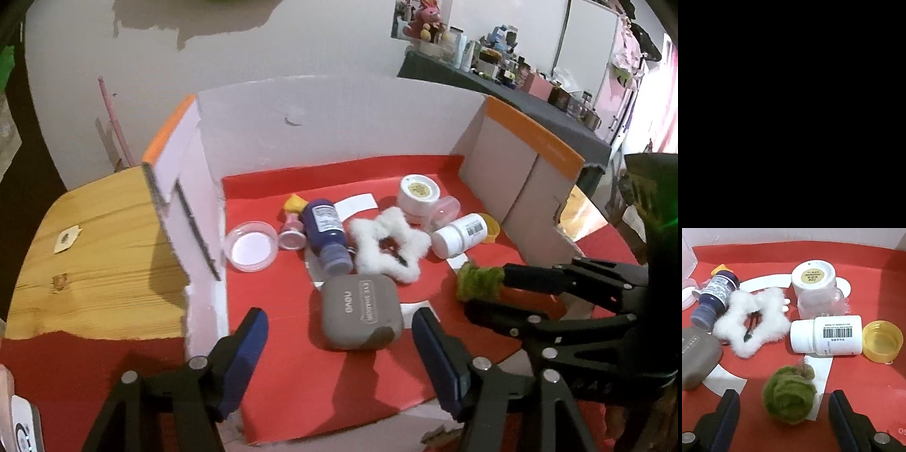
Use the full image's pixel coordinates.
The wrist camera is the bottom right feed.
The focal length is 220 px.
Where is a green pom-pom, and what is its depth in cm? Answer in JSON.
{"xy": [788, 394], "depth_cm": 11.3}
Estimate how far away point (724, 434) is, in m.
0.084
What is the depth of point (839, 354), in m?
0.143
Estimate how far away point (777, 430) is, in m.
0.127
